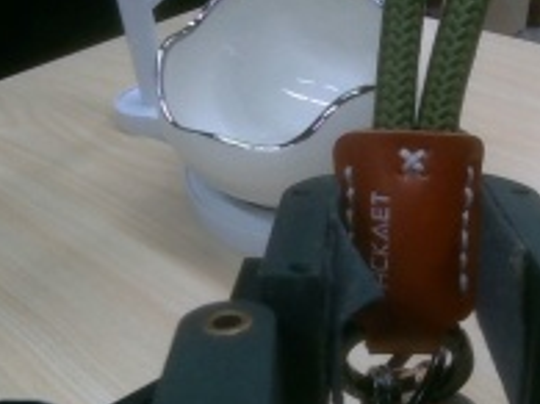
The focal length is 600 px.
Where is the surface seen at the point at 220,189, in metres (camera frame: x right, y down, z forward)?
(-0.024, -0.006, 0.307)

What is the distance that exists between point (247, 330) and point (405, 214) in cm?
3.2

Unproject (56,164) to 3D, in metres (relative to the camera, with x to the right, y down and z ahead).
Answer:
(-0.133, -0.024, 0.403)

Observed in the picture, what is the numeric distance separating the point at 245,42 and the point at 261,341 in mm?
301

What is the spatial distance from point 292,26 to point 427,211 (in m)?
0.276

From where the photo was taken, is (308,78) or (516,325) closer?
(516,325)

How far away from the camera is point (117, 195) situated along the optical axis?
0.371 meters

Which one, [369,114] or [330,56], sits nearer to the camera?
[369,114]

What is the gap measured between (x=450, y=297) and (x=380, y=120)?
0.031 meters

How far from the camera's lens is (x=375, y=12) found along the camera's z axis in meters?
0.302

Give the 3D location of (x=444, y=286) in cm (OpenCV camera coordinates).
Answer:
(2.7, 1.3, 8.9)

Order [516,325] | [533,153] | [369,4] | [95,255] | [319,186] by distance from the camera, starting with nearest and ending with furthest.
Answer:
1. [516,325]
2. [319,186]
3. [369,4]
4. [95,255]
5. [533,153]

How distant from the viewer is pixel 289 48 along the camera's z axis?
351 mm

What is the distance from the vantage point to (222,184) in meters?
0.295

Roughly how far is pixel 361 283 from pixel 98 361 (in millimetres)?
209

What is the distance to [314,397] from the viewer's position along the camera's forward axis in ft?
0.253

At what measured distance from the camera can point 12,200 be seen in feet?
1.230

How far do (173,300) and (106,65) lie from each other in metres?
0.299

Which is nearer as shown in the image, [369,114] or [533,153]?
[369,114]

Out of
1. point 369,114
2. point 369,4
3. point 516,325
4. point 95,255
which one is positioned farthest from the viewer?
point 95,255

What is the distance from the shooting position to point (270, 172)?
27.5 centimetres

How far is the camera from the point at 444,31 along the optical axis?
92mm

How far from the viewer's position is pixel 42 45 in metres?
1.078
